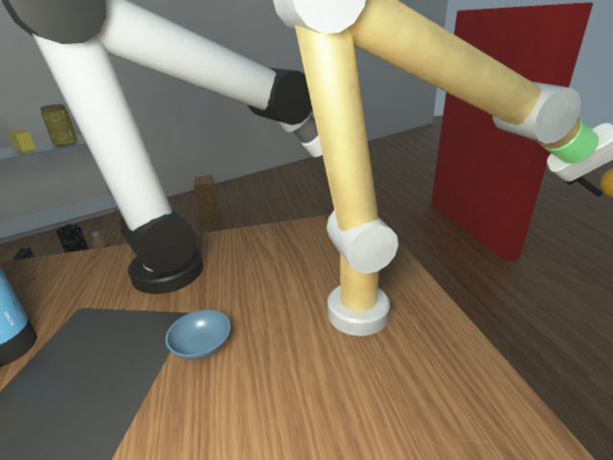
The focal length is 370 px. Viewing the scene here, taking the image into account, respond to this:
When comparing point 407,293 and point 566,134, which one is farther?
point 407,293

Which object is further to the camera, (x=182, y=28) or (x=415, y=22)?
(x=182, y=28)

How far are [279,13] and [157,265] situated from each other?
478mm

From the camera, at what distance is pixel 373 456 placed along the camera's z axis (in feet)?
1.422

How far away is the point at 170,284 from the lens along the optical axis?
706 mm

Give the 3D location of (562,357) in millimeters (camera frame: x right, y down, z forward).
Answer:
(1072, 535, 1549)

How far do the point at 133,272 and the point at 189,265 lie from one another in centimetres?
10.6

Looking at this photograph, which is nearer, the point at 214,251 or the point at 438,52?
the point at 438,52

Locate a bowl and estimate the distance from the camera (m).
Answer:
(198, 334), 0.611 m

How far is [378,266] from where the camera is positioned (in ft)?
1.788

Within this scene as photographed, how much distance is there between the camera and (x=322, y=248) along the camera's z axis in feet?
2.734

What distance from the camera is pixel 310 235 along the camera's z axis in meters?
0.888

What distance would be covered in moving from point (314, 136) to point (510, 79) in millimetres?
451

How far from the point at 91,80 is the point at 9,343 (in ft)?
1.374

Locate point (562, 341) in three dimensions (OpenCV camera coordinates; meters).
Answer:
(1.124, 0.490, 1.625)

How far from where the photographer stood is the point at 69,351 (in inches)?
23.47

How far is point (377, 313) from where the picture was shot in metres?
0.592

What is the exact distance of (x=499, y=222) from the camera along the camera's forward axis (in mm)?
2150
